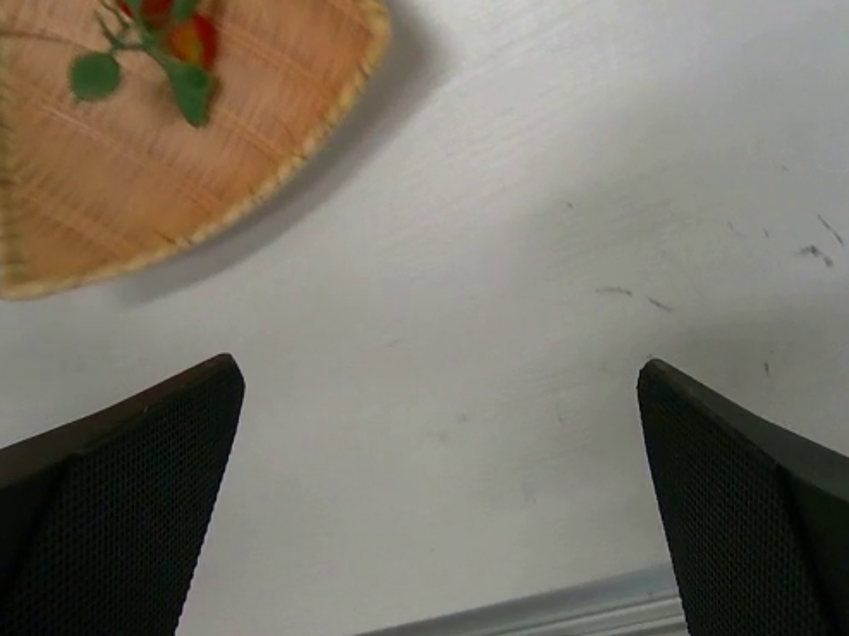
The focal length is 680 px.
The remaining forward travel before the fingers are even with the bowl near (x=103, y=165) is 183 mm.
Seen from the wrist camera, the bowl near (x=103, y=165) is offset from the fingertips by 179 mm to the left.
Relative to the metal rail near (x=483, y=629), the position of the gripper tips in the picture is higher.
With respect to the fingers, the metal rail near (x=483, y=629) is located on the right.
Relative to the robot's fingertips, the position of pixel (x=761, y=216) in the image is higher.
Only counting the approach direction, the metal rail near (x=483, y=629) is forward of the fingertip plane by 10 mm.
